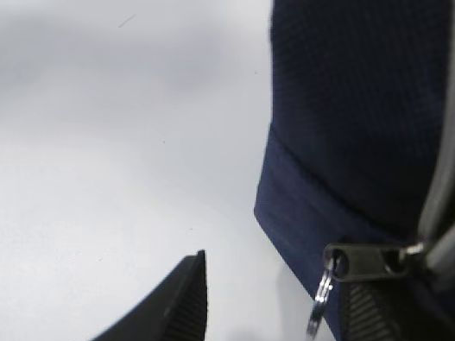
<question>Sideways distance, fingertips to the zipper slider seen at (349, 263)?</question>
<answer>1.9 cm right.</answer>
